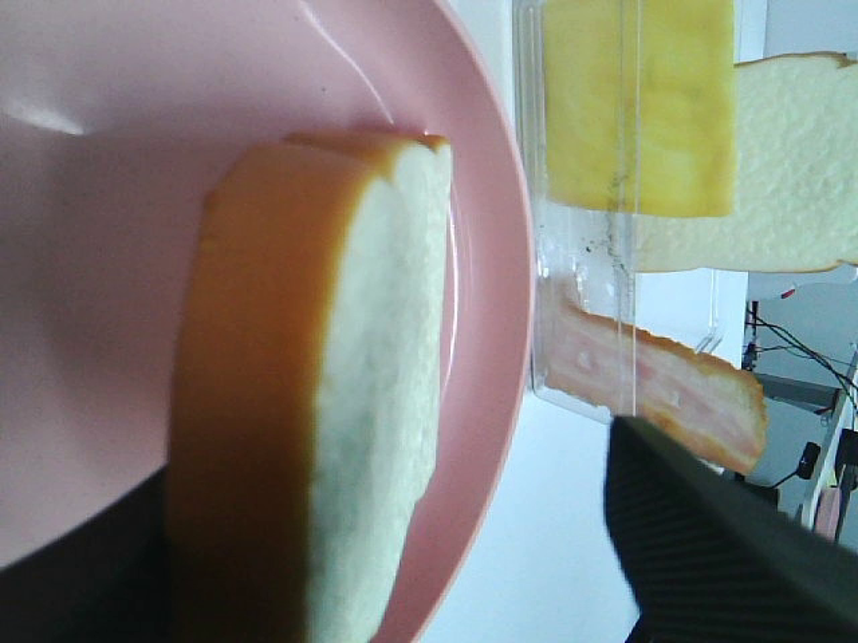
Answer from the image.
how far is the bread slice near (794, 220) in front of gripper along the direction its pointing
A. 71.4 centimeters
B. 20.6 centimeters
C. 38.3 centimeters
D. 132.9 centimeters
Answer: B. 20.6 centimeters
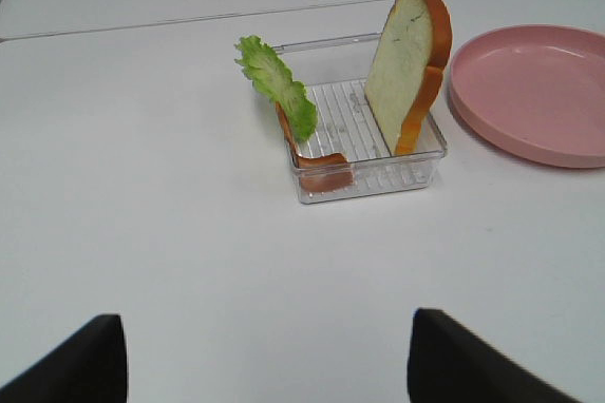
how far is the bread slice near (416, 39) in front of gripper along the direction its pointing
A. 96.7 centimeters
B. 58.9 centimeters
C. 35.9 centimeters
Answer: C. 35.9 centimeters
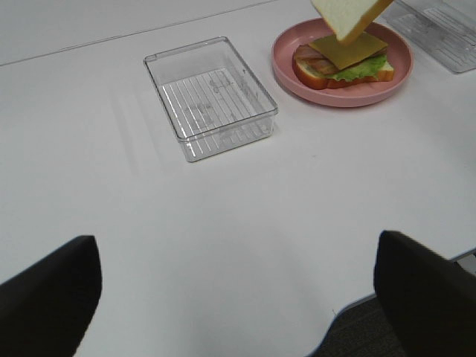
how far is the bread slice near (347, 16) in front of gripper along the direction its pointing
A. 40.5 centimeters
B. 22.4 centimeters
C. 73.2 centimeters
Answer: A. 40.5 centimeters
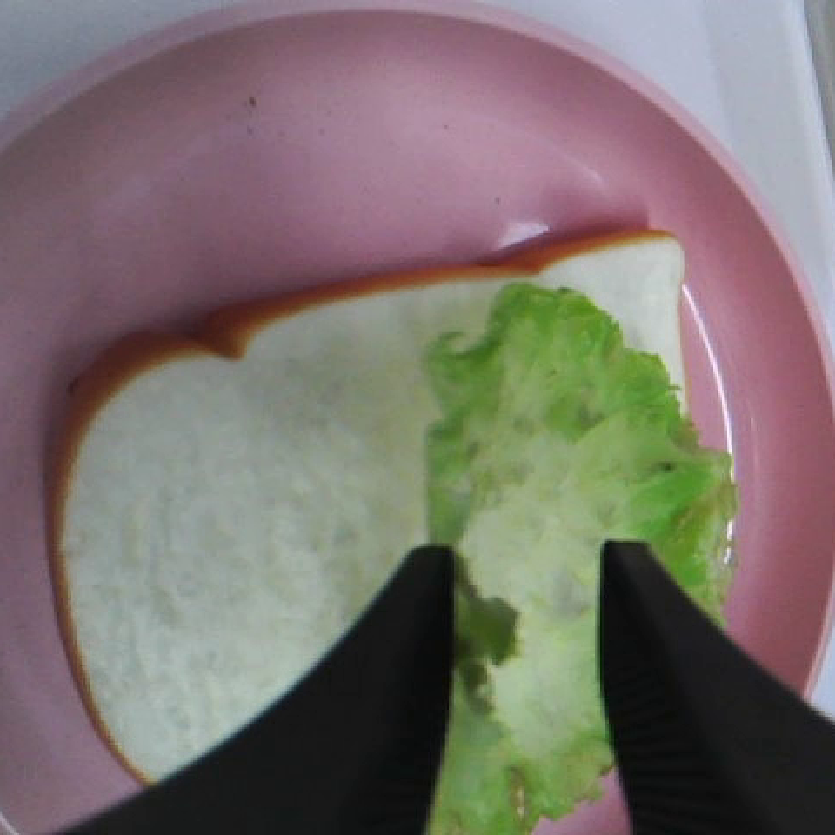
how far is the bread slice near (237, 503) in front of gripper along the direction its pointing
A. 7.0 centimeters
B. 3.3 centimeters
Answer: B. 3.3 centimeters
